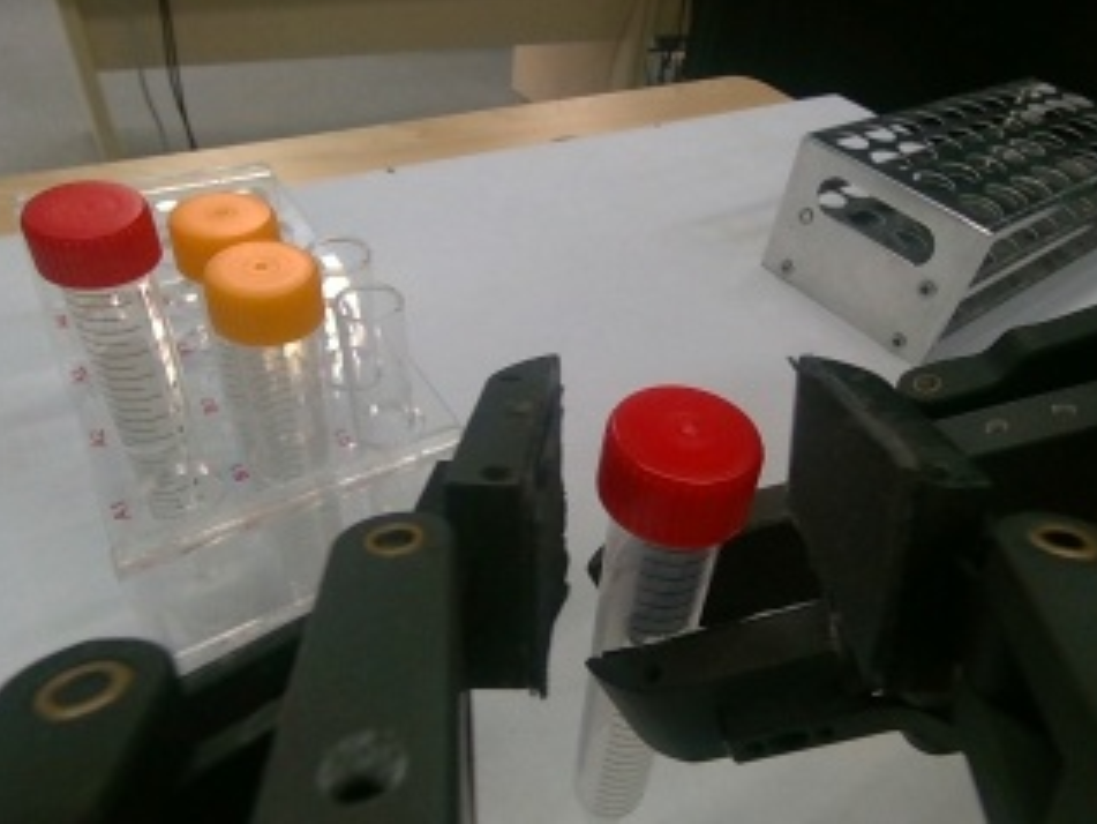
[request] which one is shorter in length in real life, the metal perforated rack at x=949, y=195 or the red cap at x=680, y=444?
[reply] The red cap.
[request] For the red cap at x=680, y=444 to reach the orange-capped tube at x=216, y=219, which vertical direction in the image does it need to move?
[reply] Up.
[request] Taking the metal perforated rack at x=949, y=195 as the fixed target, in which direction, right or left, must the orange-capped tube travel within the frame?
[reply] Right.
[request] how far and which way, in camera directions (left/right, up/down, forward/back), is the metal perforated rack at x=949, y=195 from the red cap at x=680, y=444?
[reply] 5.6 inches right / 3.9 inches up / 9.1 inches forward.
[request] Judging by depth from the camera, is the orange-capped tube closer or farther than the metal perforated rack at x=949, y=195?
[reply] Closer.
